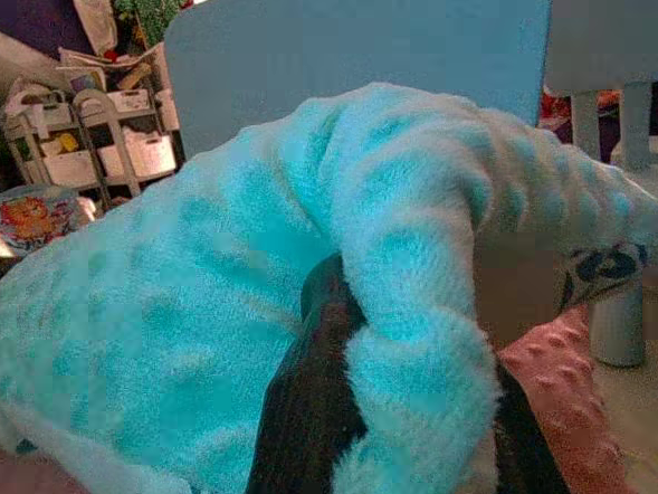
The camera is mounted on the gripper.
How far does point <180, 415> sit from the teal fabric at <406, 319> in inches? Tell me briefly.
It's about 2.5 inches.
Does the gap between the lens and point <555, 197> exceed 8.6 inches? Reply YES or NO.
NO
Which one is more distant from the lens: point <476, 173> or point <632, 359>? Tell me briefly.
I'd go with point <632, 359>.
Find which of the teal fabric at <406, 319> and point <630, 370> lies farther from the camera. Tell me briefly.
My answer is point <630, 370>.
